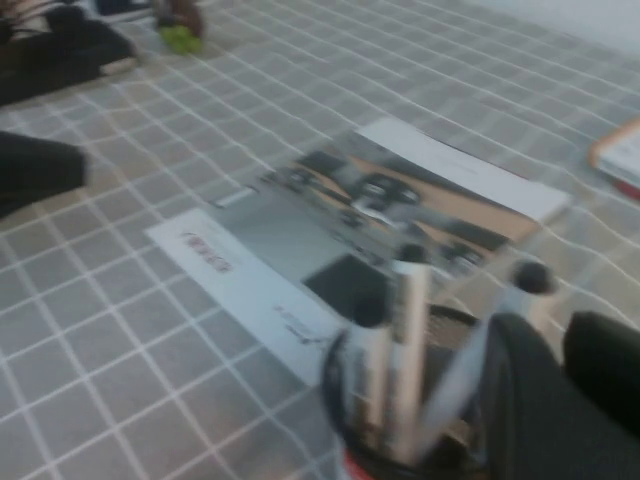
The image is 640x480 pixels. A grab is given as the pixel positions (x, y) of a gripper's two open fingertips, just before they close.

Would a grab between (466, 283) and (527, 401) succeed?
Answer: Yes

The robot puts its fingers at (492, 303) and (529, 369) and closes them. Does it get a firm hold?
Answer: Yes

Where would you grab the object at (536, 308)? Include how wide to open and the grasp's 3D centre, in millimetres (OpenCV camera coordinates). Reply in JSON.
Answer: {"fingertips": [[464, 318], [567, 348]], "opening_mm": 41, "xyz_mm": [84, 36, 253]}

